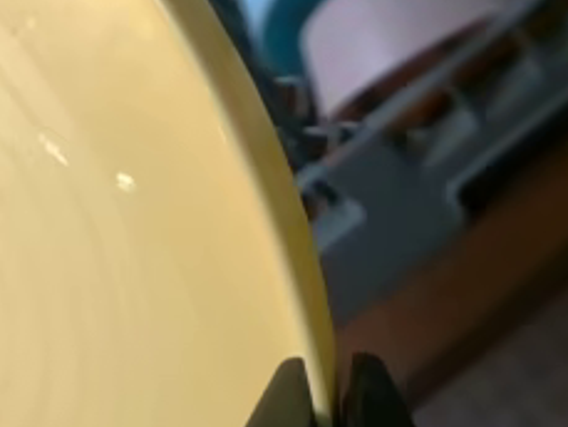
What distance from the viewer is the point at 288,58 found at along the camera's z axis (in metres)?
0.430

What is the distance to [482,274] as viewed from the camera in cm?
41.2

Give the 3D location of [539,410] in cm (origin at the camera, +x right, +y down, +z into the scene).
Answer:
(11.6, 8.9, 36.9)

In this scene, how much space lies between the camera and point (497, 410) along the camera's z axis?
0.380 meters

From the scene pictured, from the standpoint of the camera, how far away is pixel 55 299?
5.44 inches

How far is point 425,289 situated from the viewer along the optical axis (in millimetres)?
429

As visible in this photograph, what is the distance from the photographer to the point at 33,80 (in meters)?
0.123

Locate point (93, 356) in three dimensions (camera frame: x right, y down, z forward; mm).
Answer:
(-32, 23, 138)

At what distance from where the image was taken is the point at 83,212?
129mm

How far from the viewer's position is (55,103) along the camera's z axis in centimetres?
12.3

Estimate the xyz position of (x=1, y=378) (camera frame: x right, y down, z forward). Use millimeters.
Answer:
(-51, 29, 151)

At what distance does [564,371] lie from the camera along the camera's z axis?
36.9 cm
